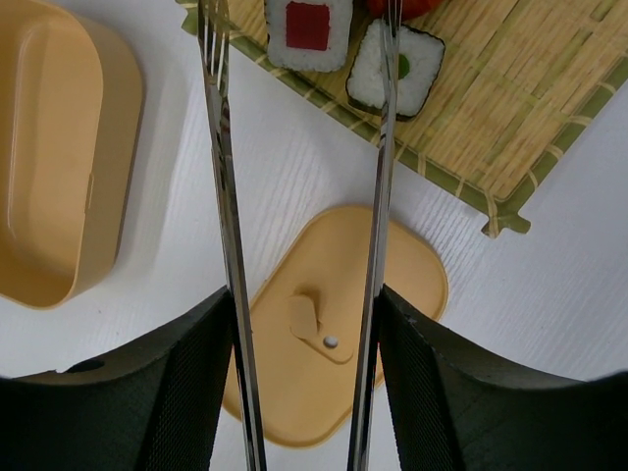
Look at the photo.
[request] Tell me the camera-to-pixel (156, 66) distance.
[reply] Depth: 24.2 cm.
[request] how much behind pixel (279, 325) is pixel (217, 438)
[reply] Looks like 4.4 cm.
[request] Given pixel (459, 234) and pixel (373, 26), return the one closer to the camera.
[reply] Pixel (373, 26), by the look of it.
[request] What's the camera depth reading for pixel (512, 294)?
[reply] It's 23.5 cm away.
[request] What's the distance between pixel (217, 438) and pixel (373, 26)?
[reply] About 31.1 cm apart.
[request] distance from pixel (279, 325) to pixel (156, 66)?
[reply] Straight line: 18.7 cm.
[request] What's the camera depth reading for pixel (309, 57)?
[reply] About 19.3 cm from the camera.
